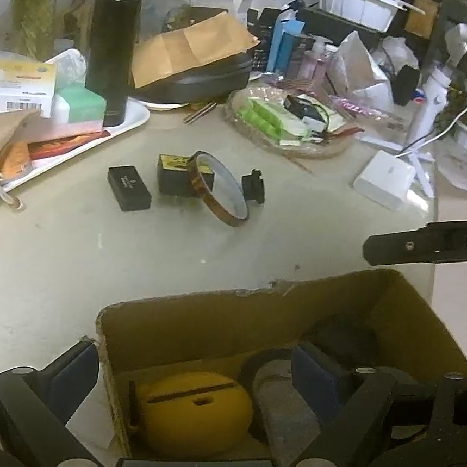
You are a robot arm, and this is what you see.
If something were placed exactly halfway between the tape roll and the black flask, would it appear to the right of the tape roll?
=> No
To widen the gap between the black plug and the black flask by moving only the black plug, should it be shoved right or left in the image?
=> Right
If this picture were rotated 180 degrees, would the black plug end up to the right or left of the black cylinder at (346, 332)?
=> Right
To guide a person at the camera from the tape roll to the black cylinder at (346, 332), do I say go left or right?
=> Right
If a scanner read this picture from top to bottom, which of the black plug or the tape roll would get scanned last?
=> The tape roll
